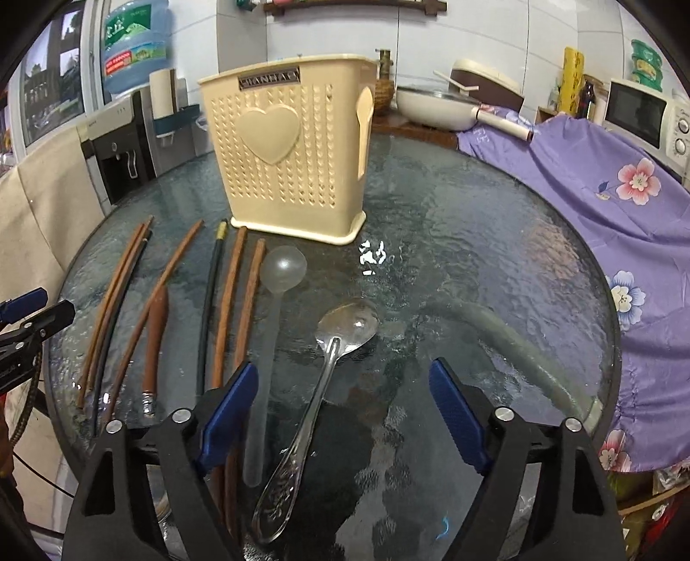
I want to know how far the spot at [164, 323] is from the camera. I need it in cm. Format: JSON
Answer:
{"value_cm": 15.7}
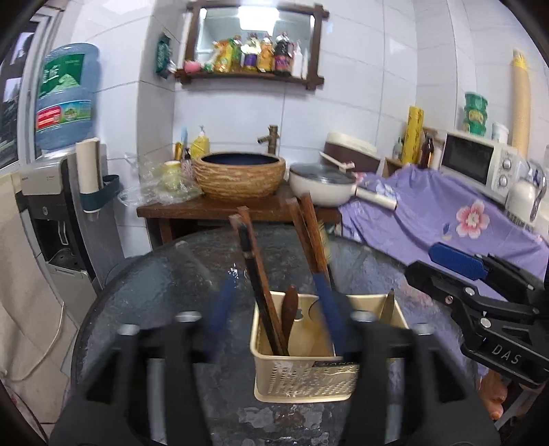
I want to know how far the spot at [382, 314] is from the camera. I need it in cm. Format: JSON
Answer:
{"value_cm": 18.8}
